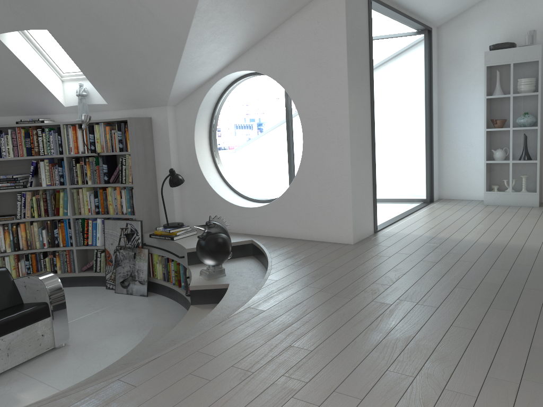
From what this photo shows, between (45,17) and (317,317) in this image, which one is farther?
(45,17)

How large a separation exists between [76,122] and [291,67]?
2763 millimetres

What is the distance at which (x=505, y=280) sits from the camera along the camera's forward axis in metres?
3.26

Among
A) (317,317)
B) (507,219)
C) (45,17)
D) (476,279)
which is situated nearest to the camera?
(317,317)

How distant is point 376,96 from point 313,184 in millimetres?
24489

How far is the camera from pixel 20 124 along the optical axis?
18.4 feet

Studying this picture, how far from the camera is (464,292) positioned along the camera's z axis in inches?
121

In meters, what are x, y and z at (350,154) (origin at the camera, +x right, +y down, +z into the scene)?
(0.74, -0.33, 4.40)

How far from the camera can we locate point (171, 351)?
8.03 feet

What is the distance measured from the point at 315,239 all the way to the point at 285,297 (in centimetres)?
162

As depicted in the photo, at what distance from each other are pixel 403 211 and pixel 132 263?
3427mm

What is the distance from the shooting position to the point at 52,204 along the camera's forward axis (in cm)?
584

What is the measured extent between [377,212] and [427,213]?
0.62 meters

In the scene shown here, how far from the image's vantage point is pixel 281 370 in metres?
2.20

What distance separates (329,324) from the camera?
268 centimetres

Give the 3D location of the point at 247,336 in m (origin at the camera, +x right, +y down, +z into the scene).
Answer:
(-0.13, 0.81, 2.58)

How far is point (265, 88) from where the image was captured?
35.3 m

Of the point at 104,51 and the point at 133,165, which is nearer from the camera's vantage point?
the point at 104,51

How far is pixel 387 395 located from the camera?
6.38 feet

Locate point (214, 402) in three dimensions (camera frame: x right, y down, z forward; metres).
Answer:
(-0.24, 0.89, 1.97)

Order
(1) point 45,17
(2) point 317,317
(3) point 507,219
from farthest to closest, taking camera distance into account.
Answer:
(3) point 507,219 > (1) point 45,17 > (2) point 317,317

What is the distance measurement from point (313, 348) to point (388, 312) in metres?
0.64
